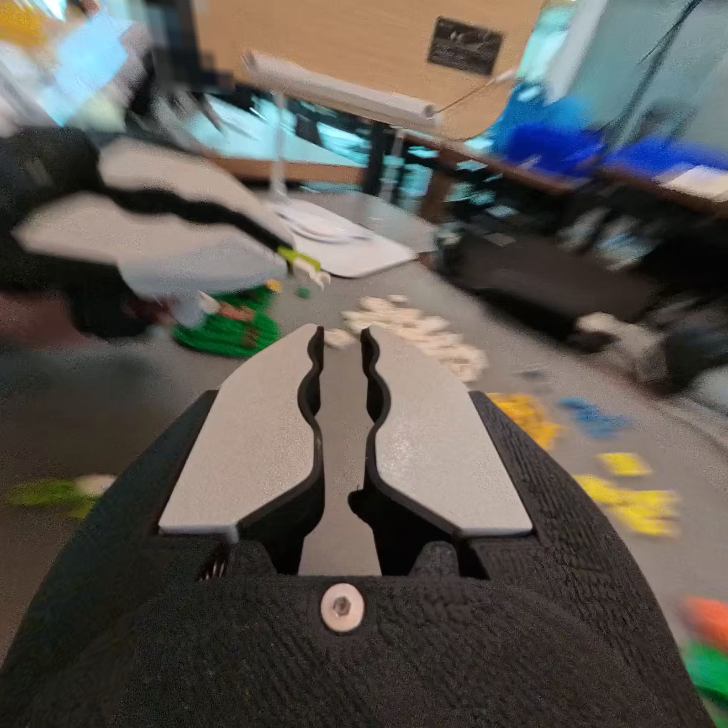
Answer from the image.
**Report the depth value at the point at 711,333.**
It's 0.369m away.

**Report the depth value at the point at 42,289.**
It's 0.122m away.

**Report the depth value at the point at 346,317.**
It's 0.339m away.

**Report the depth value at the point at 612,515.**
It's 0.228m away.

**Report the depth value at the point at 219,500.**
It's 0.068m away.

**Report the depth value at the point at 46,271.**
It's 0.116m away.

